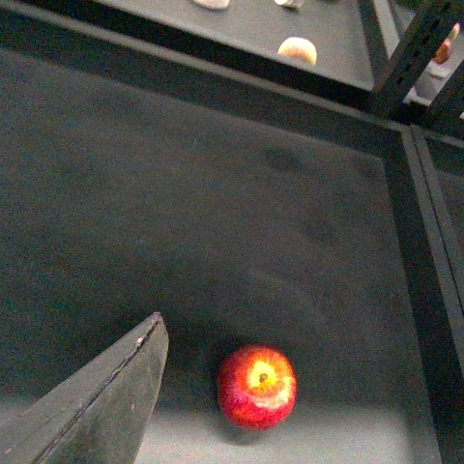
### Advance the TCP 200 millimeters along its approach direction: would it remain short of the round red apple at column 258, row 388? Reply YES or NO.
NO.

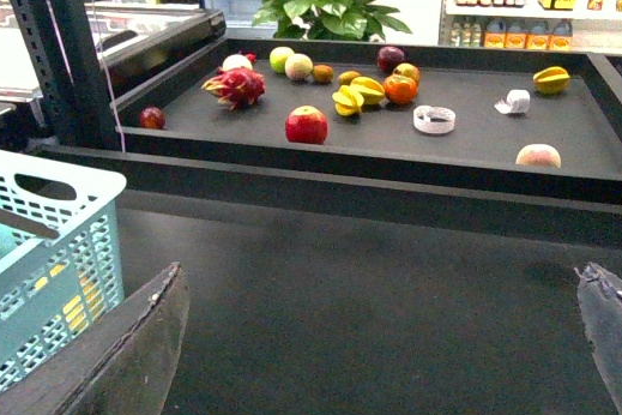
### Advance the TCP 400 millimeters along its approach direction: would it remain short of the basket at column 22, row 247? Reply YES or NO.
NO.

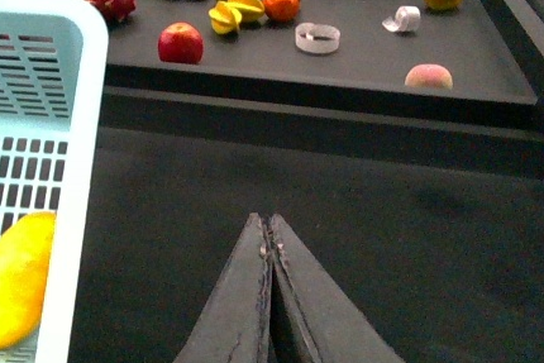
### Advance the TCP 500 millimeters along its approach direction: would it remain short of the mango? Reply YES or NO.
NO.

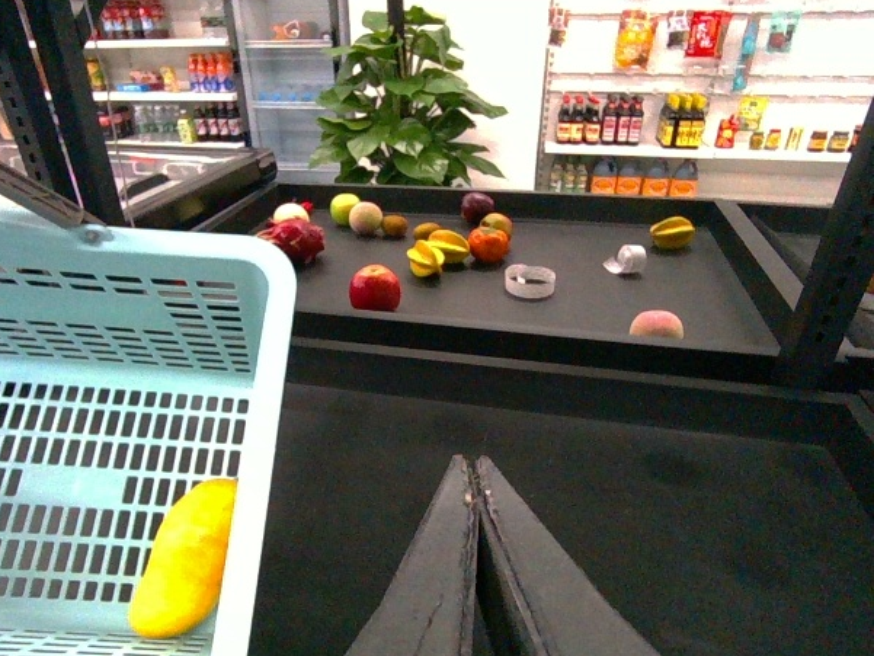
### Advance the TCP 630 millimeters along its approach direction: would it remain short of the basket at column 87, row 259? Reply YES or NO.
NO.

